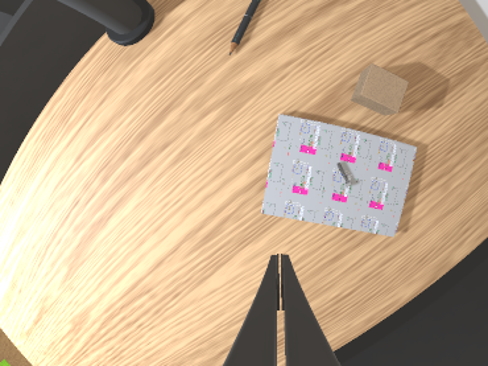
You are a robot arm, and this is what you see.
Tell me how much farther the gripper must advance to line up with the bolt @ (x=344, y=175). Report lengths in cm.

I'd say 27.8 cm.

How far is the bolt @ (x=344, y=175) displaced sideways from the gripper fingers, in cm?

Something like 9.8 cm to the right.

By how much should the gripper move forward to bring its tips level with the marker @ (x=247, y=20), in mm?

About 293 mm, forward only.

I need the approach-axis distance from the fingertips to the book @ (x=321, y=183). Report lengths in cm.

Still 28.5 cm.

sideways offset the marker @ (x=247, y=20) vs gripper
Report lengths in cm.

My estimate is 4.9 cm to the left.

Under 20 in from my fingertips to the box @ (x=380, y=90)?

yep

